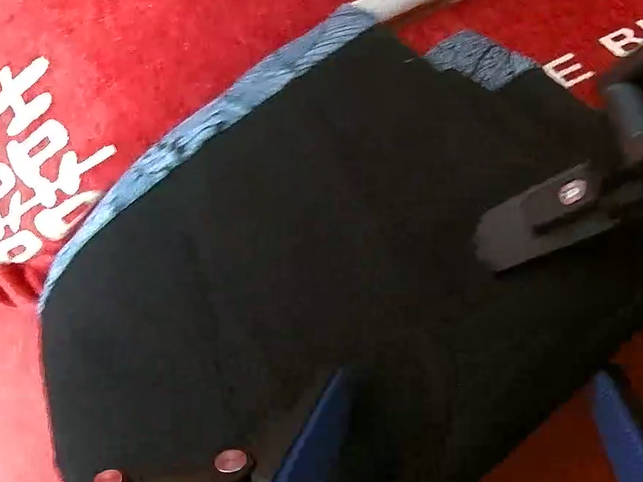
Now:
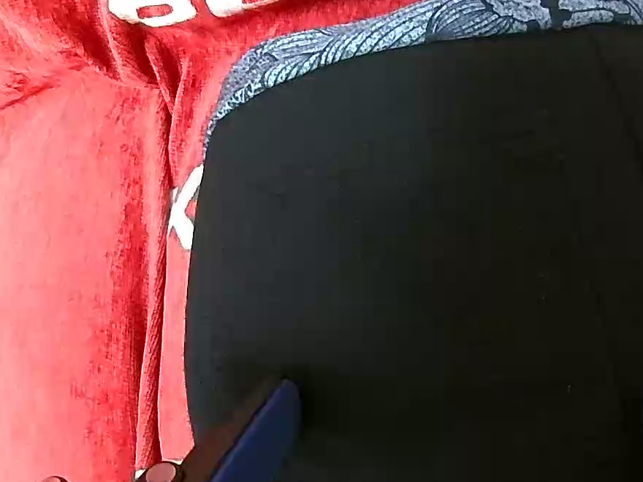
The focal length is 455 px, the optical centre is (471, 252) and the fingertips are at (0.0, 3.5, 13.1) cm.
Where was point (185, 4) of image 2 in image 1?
[33, 238]
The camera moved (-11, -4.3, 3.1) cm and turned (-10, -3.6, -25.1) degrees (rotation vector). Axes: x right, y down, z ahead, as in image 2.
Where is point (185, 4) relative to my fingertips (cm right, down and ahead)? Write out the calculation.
Same point in image 1: (33, 238)
Lens distortion: too large to triangulate
Estimated depth ~ 18.6 cm
Right of the camera ~ -15.8 cm
Down from the camera ~ -13.7 cm
Offset = (right, down, depth) - fingertips = (-15.8, -13.7, 18.6) - (0.0, 3.5, 13.1) = (-15.8, -17.2, 5.5) cm
Would closing now pinch that exact spot? no
